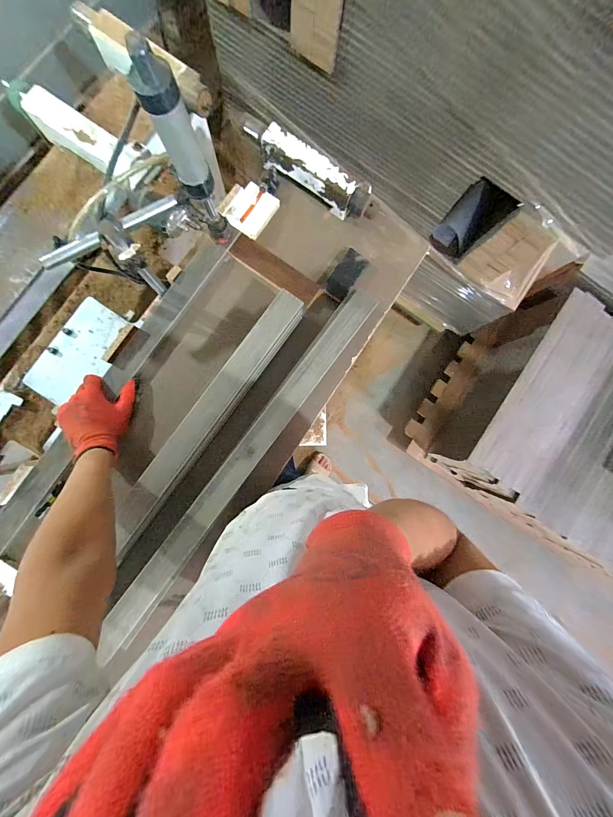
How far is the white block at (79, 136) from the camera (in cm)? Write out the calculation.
Edge pixels: (21, 98), (129, 168)
Physical span ~ 24.8 cm
Apparent span = sqrt((129 - 21)**2 + (168 - 98)**2) = 129 px
Focal length ~ 300 px
Distance from the camera = focal length * physical span / apparent span = 300 * 24.8 / 129 = 57.7 cm
